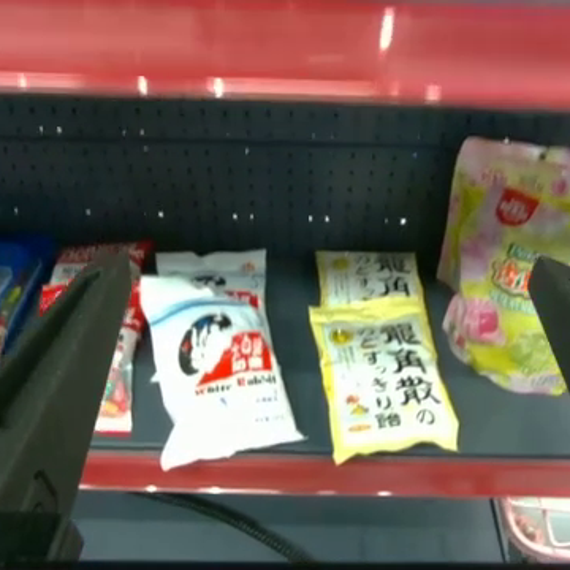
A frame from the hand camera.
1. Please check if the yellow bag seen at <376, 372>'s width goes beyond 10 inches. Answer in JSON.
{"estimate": false}
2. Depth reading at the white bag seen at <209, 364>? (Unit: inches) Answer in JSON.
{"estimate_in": 19.7}
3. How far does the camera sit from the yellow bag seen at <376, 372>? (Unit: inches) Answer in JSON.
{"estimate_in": 20.4}
